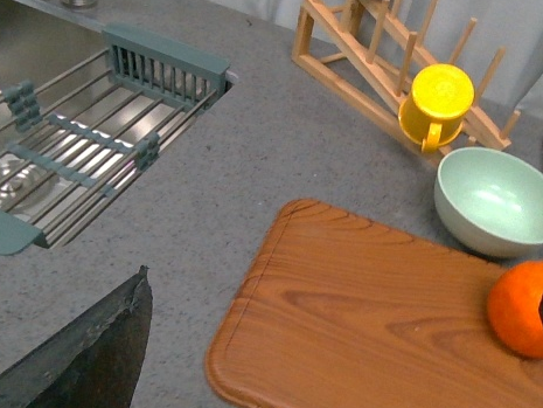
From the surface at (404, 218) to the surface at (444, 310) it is 12.2 centimeters.
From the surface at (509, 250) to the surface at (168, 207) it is 33.1 centimeters.
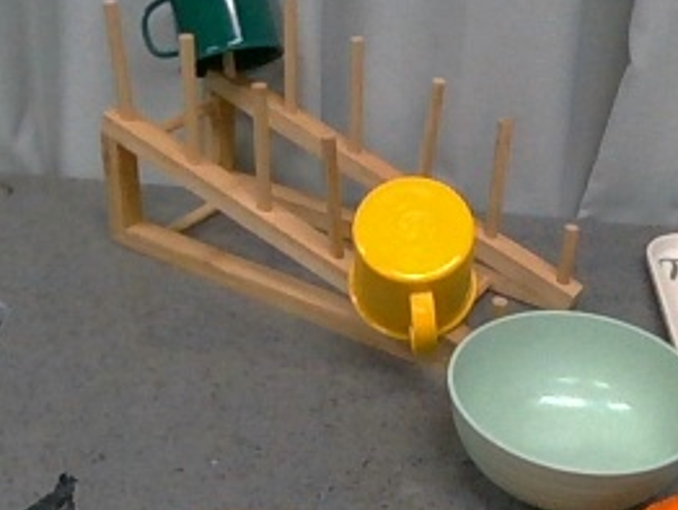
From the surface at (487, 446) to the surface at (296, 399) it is 15.0 centimeters.
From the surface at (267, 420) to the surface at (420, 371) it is 10.4 centimeters.
